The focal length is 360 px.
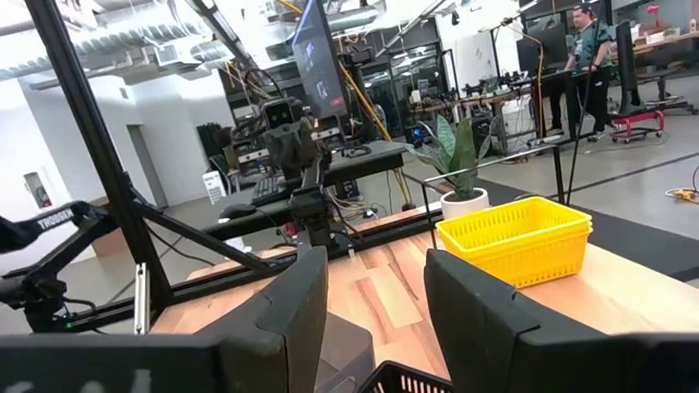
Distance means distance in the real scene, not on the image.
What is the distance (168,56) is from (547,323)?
17.145 feet

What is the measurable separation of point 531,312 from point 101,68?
5.359m

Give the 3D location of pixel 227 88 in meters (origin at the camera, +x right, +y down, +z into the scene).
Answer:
(-1.589, -1.439, 4.642)

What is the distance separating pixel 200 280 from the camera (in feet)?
2.593

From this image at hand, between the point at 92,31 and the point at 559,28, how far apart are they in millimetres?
4760

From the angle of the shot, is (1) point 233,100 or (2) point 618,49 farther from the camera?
(1) point 233,100

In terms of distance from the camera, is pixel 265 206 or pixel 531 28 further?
pixel 531 28

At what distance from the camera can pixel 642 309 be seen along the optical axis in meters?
0.350

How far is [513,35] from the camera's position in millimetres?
3785

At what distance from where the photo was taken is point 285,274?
0.276 ft

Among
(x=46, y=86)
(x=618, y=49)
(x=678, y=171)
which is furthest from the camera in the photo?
(x=46, y=86)

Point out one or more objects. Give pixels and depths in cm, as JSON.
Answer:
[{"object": "yellow baskets", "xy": [513, 240], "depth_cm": 40.1}]

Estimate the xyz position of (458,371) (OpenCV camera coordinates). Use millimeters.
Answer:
(26, 41, 83)

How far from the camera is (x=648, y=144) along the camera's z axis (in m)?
3.357

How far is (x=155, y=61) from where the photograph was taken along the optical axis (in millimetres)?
4460

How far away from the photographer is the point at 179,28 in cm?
383.8

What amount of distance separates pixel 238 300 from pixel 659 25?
497.1 cm

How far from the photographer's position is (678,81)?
13.568 ft
